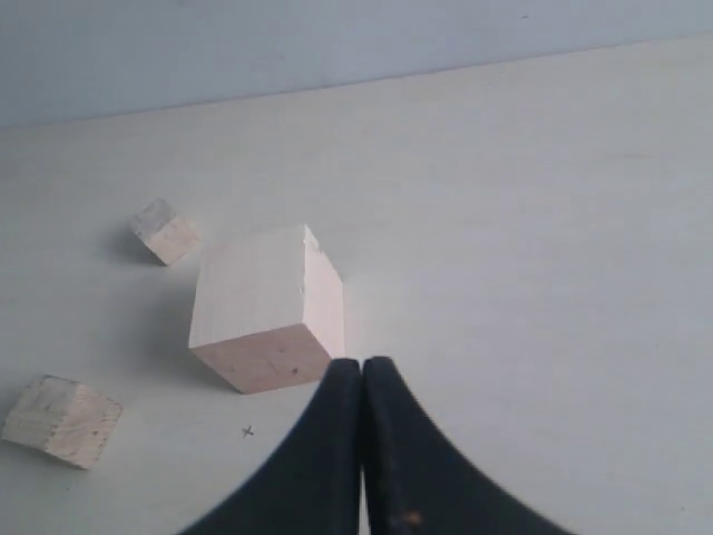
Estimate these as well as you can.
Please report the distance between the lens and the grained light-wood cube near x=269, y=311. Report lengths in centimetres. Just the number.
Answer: 34.1
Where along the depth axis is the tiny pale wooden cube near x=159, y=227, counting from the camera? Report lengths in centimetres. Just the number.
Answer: 49.4
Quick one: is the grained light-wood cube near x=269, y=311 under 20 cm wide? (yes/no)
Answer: Yes
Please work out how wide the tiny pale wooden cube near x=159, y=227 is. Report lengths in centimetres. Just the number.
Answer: 3.8
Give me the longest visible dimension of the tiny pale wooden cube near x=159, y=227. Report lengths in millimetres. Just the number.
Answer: 55
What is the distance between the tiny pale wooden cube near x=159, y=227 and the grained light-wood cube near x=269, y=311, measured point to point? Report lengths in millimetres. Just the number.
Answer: 203
